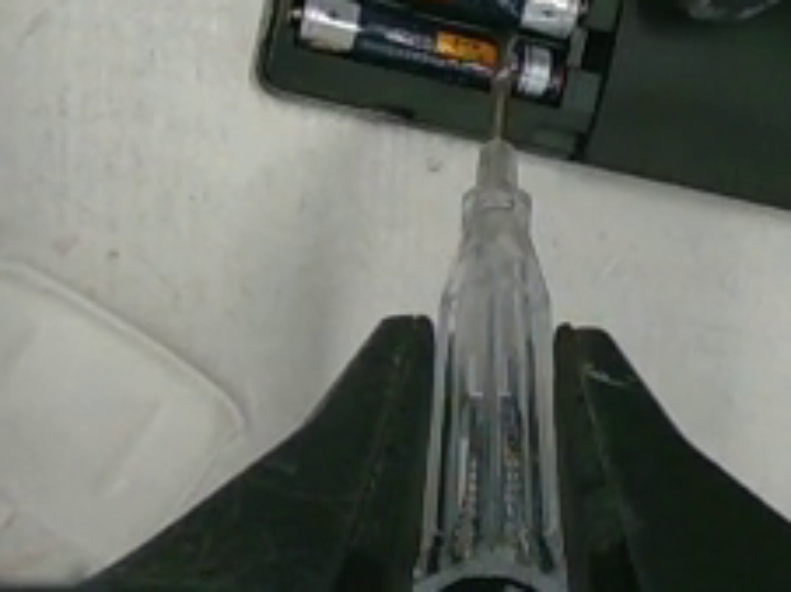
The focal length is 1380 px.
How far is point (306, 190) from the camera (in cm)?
23.2
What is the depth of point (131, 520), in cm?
22.7
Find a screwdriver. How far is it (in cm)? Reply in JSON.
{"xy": [491, 576], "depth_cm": 10.8}
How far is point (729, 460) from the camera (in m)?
0.258
